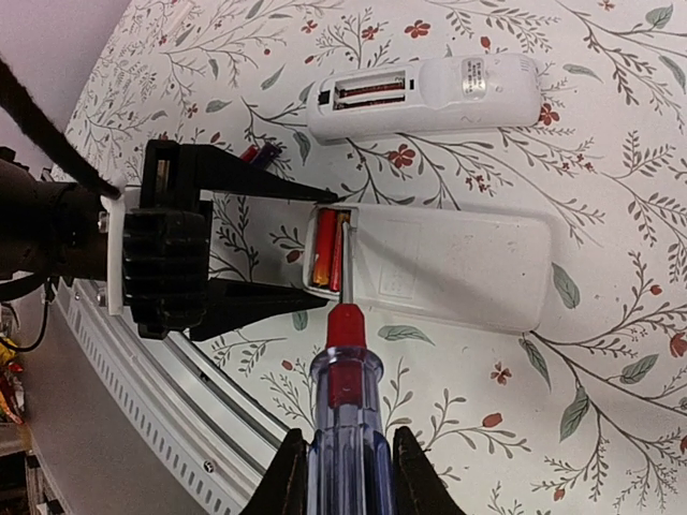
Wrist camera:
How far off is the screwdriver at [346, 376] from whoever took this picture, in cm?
10.4 cm
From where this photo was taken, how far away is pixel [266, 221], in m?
0.245 m
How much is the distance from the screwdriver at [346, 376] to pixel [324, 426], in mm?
18 mm
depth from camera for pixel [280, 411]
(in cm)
22.3 cm
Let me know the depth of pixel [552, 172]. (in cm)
16.8 cm
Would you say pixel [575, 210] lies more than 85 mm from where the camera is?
Yes
